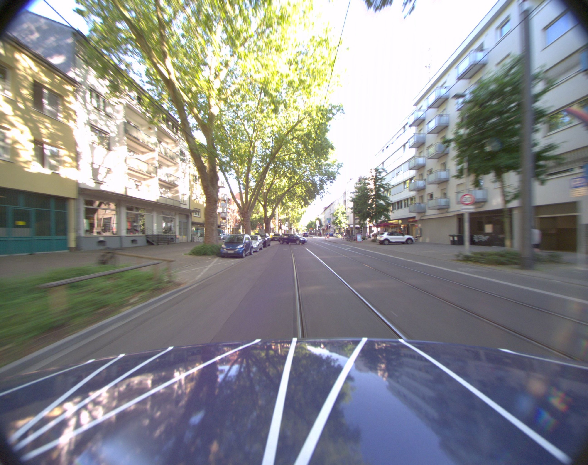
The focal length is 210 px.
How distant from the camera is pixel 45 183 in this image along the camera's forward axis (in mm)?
13409

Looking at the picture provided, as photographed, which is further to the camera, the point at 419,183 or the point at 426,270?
the point at 419,183

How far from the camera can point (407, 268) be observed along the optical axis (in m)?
9.18

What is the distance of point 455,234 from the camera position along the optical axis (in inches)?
774

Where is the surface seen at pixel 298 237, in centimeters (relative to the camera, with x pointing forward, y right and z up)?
(2745, 40, -38)

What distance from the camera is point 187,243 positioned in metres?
27.4

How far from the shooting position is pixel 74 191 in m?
15.2

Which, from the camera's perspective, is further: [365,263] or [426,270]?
[365,263]

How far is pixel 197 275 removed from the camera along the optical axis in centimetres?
850

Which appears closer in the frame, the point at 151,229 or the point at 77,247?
the point at 77,247

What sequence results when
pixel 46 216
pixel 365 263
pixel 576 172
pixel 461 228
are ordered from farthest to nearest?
pixel 461 228 > pixel 46 216 > pixel 576 172 > pixel 365 263

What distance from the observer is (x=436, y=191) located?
22.9m

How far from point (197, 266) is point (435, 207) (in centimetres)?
2266

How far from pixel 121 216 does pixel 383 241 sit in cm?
2667

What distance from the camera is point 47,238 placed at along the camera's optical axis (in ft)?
45.6

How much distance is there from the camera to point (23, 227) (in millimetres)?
12678

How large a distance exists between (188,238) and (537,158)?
3484 cm

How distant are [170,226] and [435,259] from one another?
29695 millimetres

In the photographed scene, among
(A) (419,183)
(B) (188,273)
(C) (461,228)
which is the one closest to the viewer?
(B) (188,273)

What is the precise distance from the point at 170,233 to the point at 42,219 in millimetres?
12120

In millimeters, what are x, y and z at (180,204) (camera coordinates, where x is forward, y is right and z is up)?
(28951, -16038, 4226)

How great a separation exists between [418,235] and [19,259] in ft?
114

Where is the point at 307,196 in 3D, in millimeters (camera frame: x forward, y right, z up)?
(45170, 2671, 8408)
